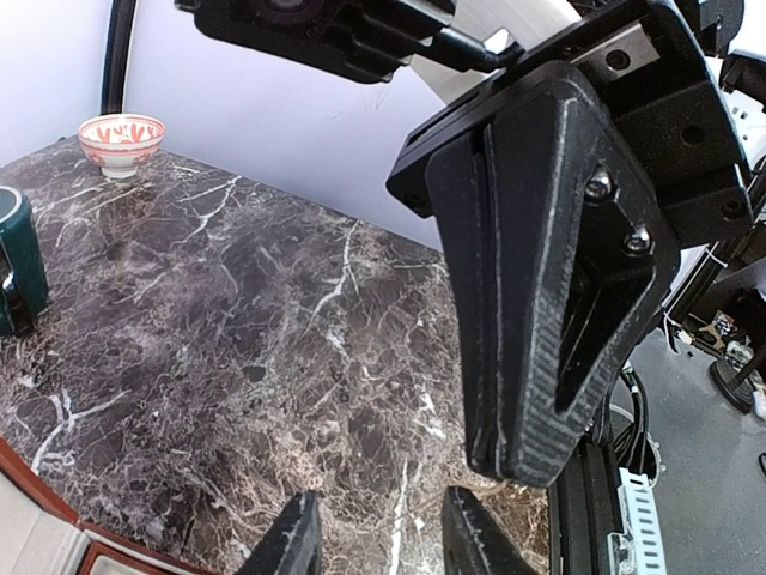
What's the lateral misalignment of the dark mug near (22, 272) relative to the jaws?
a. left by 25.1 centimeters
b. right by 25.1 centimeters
a
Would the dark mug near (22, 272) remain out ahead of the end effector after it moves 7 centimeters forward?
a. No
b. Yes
b
